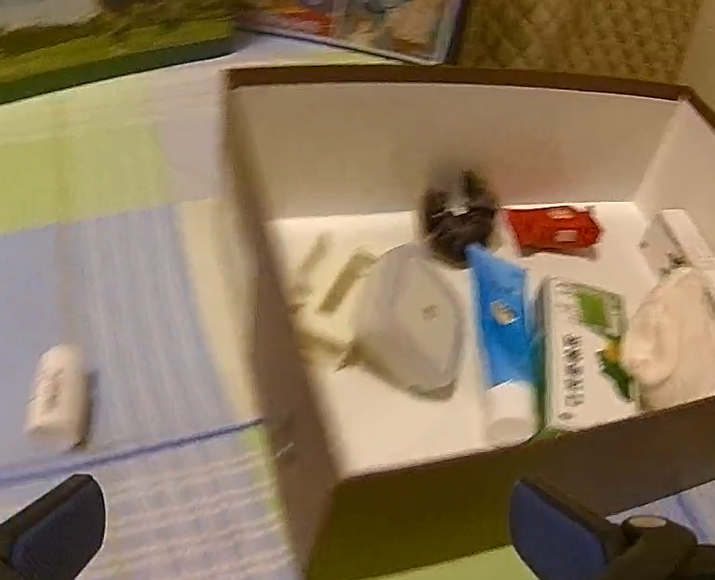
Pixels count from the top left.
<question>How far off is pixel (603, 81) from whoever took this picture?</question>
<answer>Approximately 0.440 metres.</answer>
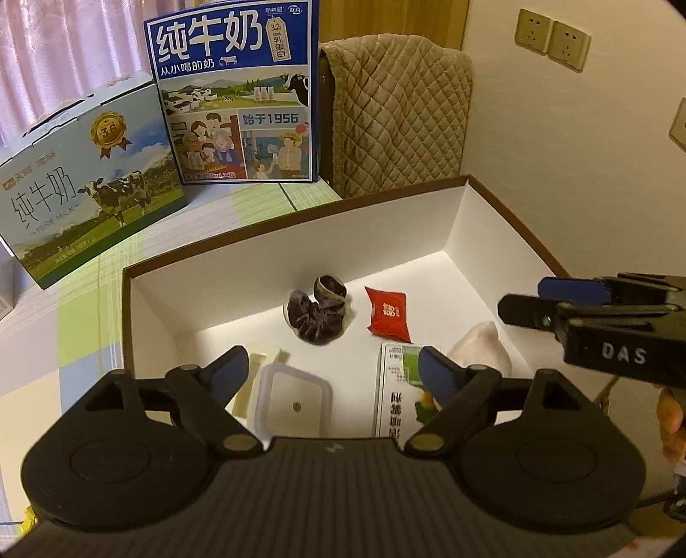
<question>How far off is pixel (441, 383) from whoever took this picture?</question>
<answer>Approximately 0.112 metres.</answer>
